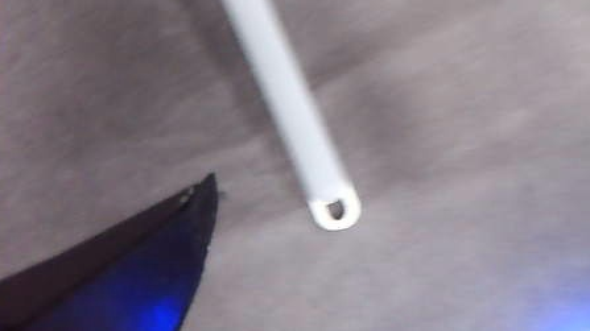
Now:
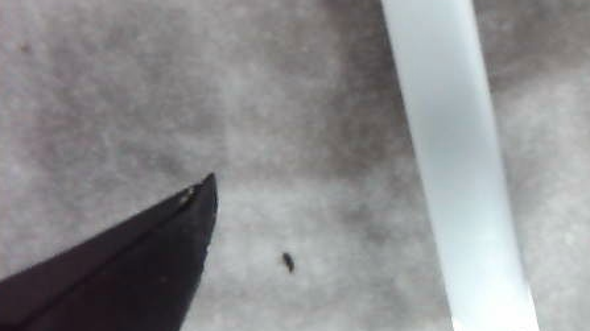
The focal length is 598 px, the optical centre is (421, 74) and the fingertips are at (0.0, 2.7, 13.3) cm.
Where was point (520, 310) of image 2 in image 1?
[340, 182]
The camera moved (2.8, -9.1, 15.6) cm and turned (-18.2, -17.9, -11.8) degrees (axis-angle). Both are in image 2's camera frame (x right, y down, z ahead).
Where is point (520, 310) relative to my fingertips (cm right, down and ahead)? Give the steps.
In image 1: (340, 182)
Lens distortion: small
Corrected for the turn = (340, 182) rotated by (18.2, 17.9, 11.8) degrees = (528, -9)
Disparity in y = -9 - 310 = -319 px
Pixels from centre = -9 - 74 = -83 px
Depth = (focal length * move down - pixels from centre * move ahead) / disparity = (598 * (-9.1) - (-83) * 15.6) / (-319) = (-5441.8 - (-1294.8)) / (-319) = -4147 / (-319) = 13.0 cm
Right of the camera = (x - centre x) * depth / focal length = (520 - 421) * 13.0 / 598 = 2.2 cm
Down from the camera = (y - centre y) * depth / focal length = (310 - 74) * 13.0 / 598 = 5.1 cm
From the fingertips = (right, down, depth) - fingertips = (2.2, 5.1, 13.0) - (0.0, 2.7, 13.3) = (2.2, 2.4, -0.3) cm
Between the fingers? no
